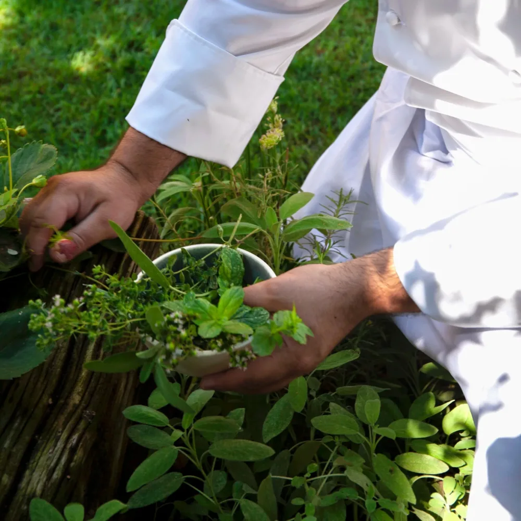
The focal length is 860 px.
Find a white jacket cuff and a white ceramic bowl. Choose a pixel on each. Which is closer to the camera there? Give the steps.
White jacket cuff: at (201, 98), depth ≈ 100.2 cm
White ceramic bowl: at (250, 275), depth ≈ 84.1 cm
Depths: 84.1 < 100.2
Answer: white ceramic bowl
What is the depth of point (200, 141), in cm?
102.0
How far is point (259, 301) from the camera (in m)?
0.770
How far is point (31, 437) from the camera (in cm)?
80.2
